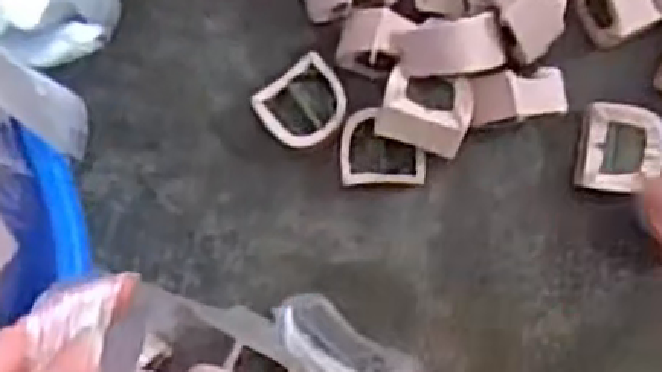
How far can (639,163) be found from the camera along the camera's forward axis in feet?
1.91

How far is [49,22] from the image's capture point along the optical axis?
17.24 inches

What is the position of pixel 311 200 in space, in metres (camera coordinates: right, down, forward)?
(-0.011, 0.008, 0.613)

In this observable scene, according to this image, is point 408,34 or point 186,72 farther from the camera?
point 186,72

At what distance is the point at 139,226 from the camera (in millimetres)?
616

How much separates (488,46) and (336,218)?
13.3 centimetres

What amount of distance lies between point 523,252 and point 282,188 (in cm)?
14.2

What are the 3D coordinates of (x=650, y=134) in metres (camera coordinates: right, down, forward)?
(0.172, -0.027, 0.580)

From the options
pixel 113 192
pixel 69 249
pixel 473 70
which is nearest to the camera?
pixel 69 249

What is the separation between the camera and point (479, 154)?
601mm

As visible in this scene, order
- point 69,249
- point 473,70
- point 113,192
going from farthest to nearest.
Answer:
point 113,192 → point 473,70 → point 69,249

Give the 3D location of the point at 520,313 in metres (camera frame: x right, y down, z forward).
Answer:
(0.108, 0.072, 0.605)

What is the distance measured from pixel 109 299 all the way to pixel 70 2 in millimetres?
158

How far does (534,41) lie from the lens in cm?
55.5

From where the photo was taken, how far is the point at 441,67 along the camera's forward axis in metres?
0.56

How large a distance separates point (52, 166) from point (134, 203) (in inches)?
6.72

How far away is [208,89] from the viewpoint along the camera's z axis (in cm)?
62.5

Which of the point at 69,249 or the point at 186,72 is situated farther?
the point at 186,72

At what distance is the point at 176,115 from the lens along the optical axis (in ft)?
2.04

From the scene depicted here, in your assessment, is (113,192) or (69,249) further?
(113,192)

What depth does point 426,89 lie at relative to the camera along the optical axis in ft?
1.89

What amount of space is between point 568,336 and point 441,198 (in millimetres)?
107

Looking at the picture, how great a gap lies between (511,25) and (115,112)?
9.08 inches
